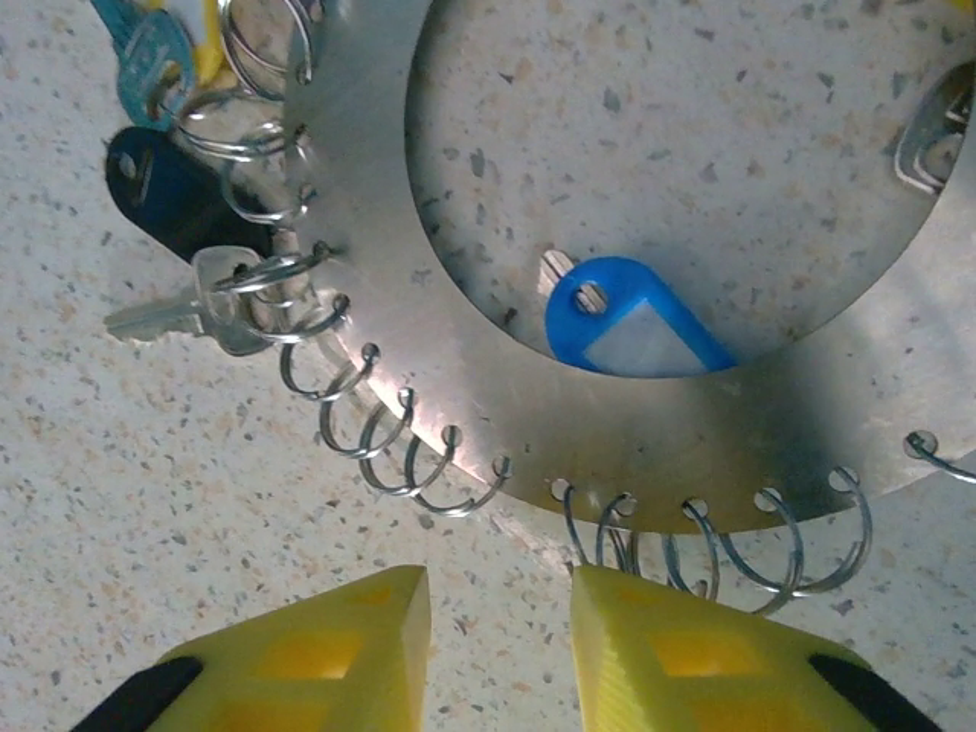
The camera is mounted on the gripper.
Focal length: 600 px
**Fingertips to the blue-tagged key at [626, 321]: how far, in cm? Tell me briefly.**
About 4.9 cm from the blue-tagged key at [626, 321].

